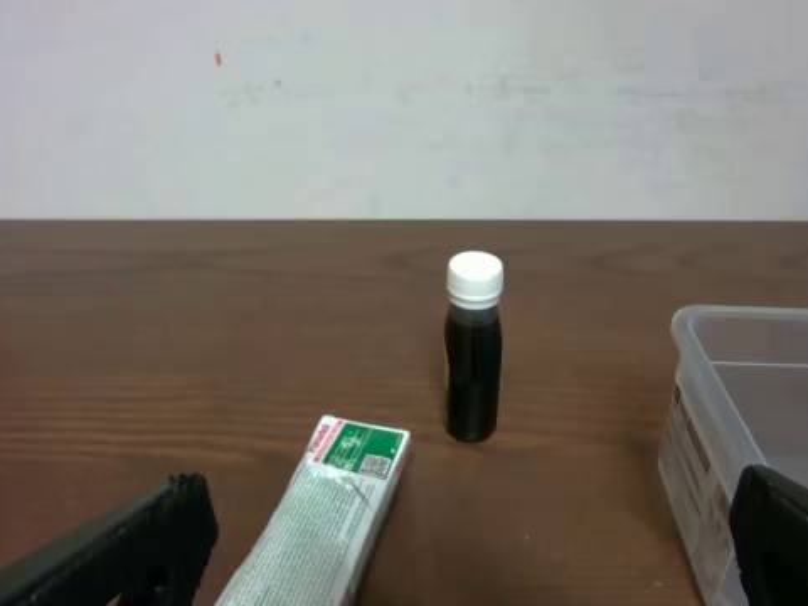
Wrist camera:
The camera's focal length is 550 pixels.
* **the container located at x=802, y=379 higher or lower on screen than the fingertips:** higher
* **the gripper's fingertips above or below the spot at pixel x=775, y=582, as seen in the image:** above
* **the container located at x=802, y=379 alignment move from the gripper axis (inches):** right by 7, then down by 4
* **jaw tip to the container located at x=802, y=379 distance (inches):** 11
